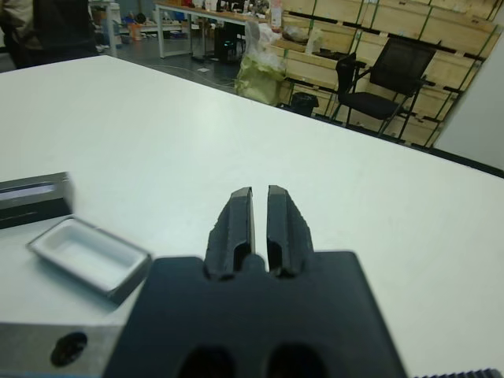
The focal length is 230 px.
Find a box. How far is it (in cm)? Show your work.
Position in the image: (87, 257)
Edges: (76, 275), (104, 231)
Size in the image = √((104 - 76)² + (275 - 231)²) = 52 px
Actual size ≈ 4.9 cm
Distance from the camera = focal length · actual size / size in the image = 230 · 4.9 / 52 = 21.7 cm
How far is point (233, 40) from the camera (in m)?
3.557
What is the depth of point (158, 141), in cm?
42.3
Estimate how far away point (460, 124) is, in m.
2.060
